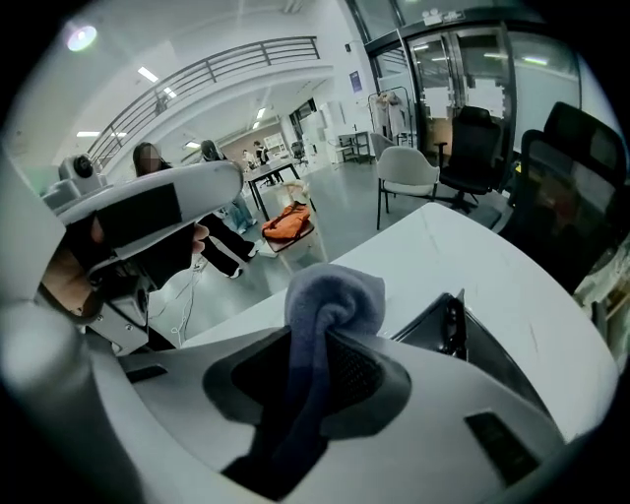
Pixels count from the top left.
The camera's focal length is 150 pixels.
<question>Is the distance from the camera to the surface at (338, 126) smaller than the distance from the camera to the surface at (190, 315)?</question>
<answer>No</answer>
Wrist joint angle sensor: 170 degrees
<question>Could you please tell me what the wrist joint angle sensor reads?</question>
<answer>170 degrees</answer>
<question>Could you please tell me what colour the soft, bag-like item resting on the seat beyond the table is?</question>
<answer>Bright orange</answer>
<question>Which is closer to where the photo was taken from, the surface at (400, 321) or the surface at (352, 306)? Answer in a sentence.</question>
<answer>Of the surface at (352, 306) and the surface at (400, 321), the one nearer the lens is the surface at (352, 306).</answer>
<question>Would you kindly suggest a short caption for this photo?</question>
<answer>Robot's view of a bright indoor workspace</answer>
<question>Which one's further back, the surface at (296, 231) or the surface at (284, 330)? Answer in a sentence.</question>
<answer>Between the surface at (296, 231) and the surface at (284, 330), the object deeper in the scene is the surface at (296, 231).</answer>
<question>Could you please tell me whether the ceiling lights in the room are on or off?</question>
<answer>The ceiling lights are on.</answer>
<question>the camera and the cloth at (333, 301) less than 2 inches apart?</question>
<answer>No</answer>
